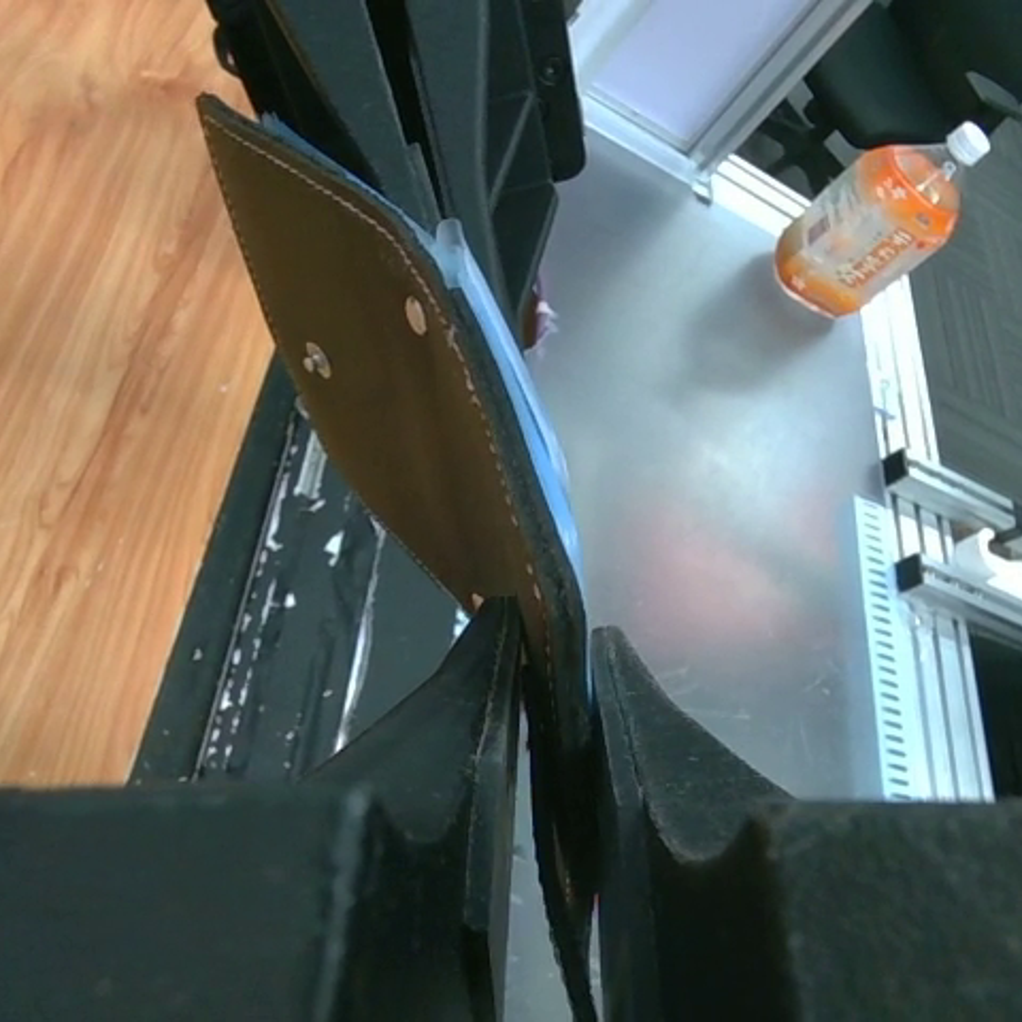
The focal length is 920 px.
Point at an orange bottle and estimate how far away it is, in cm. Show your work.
Position in the image: (878, 222)
Opposite edges: (848, 171), (927, 257)
Apparent span = √((927 - 848)² + (257 - 171)²) = 117 px
Real span ≈ 10.3 cm
Depth = focal length × real span / apparent span = 920 × 10.3 / 117 = 81.0 cm
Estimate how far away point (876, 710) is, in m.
0.698
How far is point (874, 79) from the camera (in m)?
2.230
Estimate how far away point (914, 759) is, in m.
0.698
